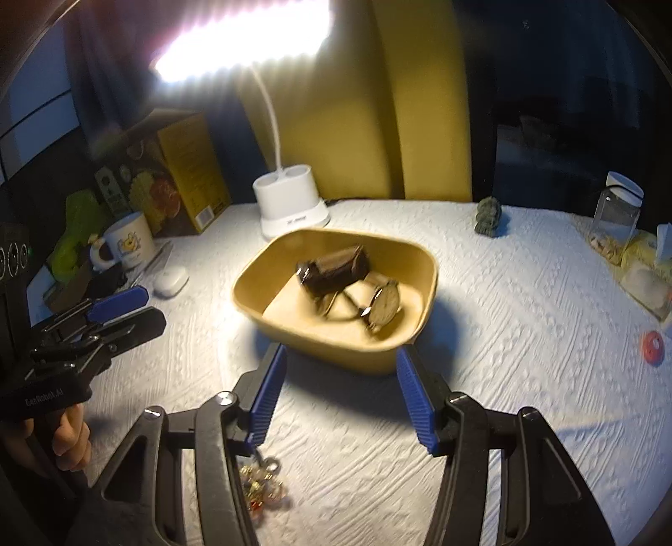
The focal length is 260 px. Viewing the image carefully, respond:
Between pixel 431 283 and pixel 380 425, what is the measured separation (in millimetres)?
112

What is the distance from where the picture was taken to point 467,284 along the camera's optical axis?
243mm

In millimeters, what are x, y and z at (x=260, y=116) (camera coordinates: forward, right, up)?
(365, -138, 284)

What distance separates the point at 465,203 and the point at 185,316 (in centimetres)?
43.2

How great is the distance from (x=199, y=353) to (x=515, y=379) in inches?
11.79

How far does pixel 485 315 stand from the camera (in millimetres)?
212

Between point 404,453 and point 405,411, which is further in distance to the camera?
point 405,411

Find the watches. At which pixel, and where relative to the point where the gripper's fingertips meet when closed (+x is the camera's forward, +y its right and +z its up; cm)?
(384, 306), offset (8.1, 3.6, 1.5)

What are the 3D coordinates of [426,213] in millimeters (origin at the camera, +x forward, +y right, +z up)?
(351, 126, 97)

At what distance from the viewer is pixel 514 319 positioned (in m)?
0.200

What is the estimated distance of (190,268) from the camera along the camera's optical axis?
0.351 m

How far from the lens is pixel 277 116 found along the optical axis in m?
0.328

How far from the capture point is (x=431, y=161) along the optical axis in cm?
32.6

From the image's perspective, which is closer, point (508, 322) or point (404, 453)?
point (404, 453)

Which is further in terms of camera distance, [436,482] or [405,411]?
[405,411]

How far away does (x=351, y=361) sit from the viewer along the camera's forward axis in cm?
17.6

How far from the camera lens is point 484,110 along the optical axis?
27.5 cm

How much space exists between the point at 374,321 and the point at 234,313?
0.520 feet
